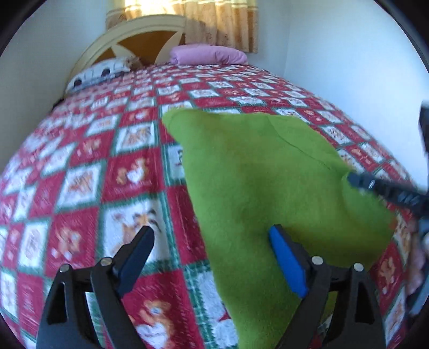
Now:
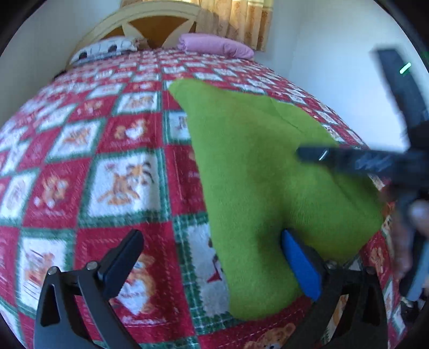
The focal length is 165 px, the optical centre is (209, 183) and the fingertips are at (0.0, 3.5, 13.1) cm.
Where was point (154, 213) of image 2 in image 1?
[164, 262]
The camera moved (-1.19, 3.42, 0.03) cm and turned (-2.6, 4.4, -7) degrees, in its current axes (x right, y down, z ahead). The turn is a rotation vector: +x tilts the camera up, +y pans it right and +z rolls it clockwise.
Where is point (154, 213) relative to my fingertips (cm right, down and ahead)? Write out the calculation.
Match in image 1: (164, 262)
Lens distortion: too large to triangulate
Depth: about 12.8 cm
Right of the camera: about -4.5 cm
Down from the camera: about 2.4 cm
Offset = (right, down, depth) - fingertips = (-4.5, 2.4, 12.8) - (0.0, 3.5, 13.1) = (-4.5, -1.1, -0.3) cm
Would closing now pinch that exact spot? maybe
